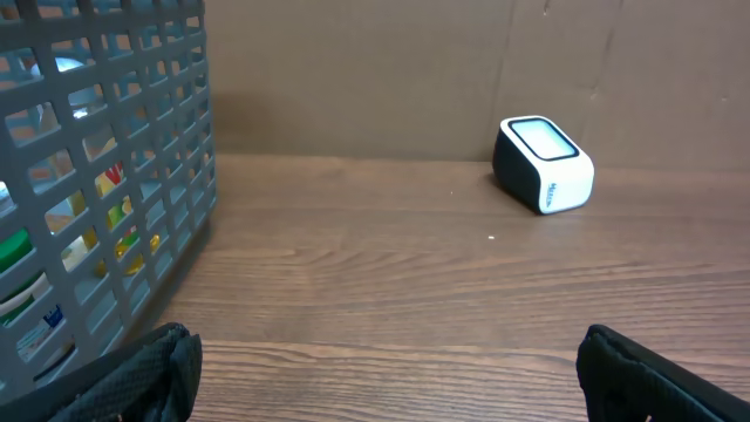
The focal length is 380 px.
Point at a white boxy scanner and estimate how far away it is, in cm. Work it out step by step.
Pixel: (543, 164)
Edges: (499, 128), (581, 206)
Span in the image = √((581 − 499)² + (206 − 128)²) = 113 px
Actual span ≈ 14.5 cm
Distance = focal length × actual span / span in the image = 380 × 14.5 / 113 = 48.8 cm
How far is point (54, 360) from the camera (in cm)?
19.5
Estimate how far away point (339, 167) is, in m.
0.58
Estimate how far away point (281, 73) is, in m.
0.57
